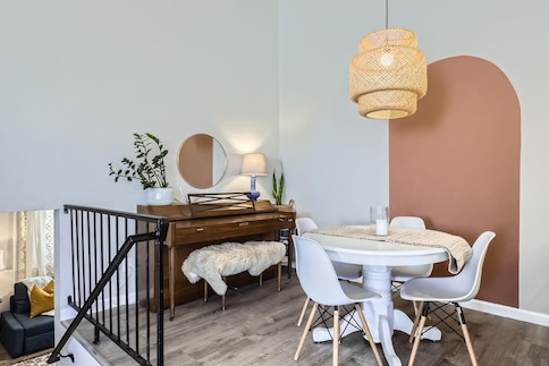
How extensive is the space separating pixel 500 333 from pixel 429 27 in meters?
2.66

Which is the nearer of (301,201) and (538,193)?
(538,193)

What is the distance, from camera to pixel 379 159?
12.1ft

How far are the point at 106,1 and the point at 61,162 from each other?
4.90ft

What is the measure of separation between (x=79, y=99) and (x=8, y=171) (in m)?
0.79

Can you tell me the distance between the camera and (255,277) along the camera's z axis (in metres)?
4.09

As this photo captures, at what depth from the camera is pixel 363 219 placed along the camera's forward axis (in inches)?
151

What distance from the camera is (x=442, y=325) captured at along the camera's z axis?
2.73 metres

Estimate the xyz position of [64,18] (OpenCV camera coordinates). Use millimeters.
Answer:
(-1734, -1364, 3088)

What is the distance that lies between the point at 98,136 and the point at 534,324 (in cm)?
394

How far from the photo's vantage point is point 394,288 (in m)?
3.47

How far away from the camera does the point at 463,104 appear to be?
3065 mm

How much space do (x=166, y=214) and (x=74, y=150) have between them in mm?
926

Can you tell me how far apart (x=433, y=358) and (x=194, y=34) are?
3.70 meters

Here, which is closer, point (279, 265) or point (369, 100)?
point (369, 100)

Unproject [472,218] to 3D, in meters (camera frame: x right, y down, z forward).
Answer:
(1.72, 0.31, 3.04)

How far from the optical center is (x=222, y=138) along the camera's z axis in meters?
4.20

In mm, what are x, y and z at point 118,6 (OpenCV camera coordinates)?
(-1421, -1625, 3387)

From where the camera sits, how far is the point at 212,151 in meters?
4.11

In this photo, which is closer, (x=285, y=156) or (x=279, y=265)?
(x=279, y=265)

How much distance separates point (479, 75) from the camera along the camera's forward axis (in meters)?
2.98

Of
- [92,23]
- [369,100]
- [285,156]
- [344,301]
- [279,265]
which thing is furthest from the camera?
[285,156]

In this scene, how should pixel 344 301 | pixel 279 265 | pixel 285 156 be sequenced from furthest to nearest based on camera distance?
pixel 285 156
pixel 279 265
pixel 344 301
